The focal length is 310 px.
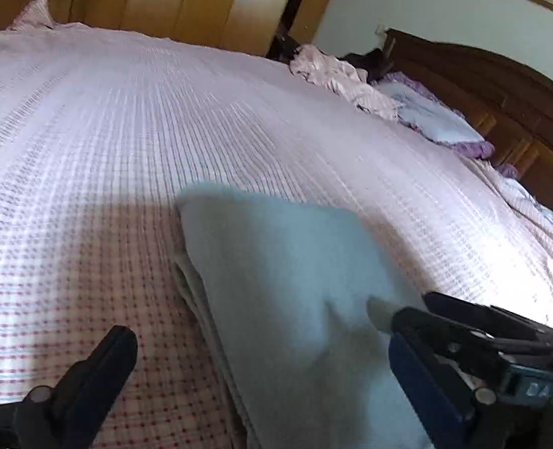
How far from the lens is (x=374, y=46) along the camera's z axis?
67.28 inches

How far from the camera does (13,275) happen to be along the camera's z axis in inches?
4.74

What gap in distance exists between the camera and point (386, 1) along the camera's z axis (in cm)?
156.3

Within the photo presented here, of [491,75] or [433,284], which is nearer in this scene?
[433,284]

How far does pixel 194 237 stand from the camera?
0.168 m

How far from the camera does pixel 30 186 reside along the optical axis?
0.572 feet

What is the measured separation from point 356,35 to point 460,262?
2103 millimetres

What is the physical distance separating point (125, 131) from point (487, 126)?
1.339 metres

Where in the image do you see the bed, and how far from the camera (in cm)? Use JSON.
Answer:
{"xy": [25, 160], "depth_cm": 19.1}

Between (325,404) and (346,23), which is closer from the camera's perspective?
(325,404)

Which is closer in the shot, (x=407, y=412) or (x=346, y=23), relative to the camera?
(x=407, y=412)

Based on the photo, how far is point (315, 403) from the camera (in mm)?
117

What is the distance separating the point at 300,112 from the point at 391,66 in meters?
1.325

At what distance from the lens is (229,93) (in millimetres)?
521

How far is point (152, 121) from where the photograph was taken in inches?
12.51

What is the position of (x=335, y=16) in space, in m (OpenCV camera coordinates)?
(0.491, -1.669, 2.019)

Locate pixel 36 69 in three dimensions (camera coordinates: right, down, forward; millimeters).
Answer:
(-413, -282, 362)

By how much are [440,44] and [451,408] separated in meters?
1.762
